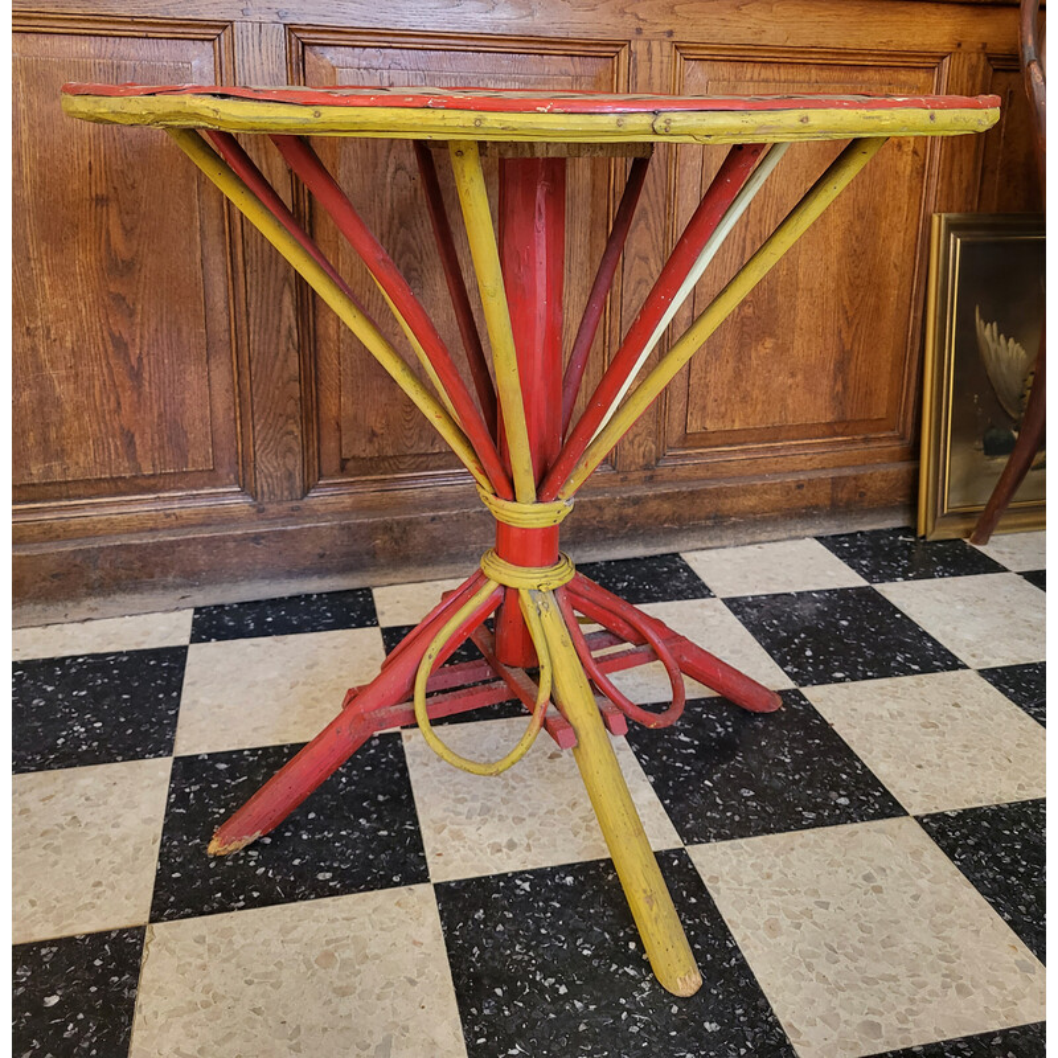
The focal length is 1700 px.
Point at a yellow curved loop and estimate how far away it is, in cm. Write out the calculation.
Pixel: (540, 691)
Edge pixels: (467, 770), (497, 582)
Size in the image = √((497 − 467)² + (770 − 582)²) = 190 px
True size ≈ 15.2 cm
Depth = focal length × true size / size in the image = 1700 × 15.2 / 190 = 136.0 cm
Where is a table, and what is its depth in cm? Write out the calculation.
Pixel: (525, 389)
Edge pixels: (519, 91), (671, 991)
Size in the image = √((671 − 519)² + (991 − 91)²) = 913 px
True size ≈ 69.9 cm
Depth = focal length × true size / size in the image = 1700 × 69.9 / 913 = 130.2 cm
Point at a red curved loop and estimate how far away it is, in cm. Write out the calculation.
Pixel: (602, 676)
Edge pixels: (562, 587), (676, 720)
Size in the image = √((676 − 562)² + (720 − 587)²) = 175 px
True size ≈ 14.7 cm
Depth = focal length × true size / size in the image = 1700 × 14.7 / 175 = 142.8 cm
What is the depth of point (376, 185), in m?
1.713
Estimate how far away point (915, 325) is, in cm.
198.4
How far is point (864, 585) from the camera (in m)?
1.876
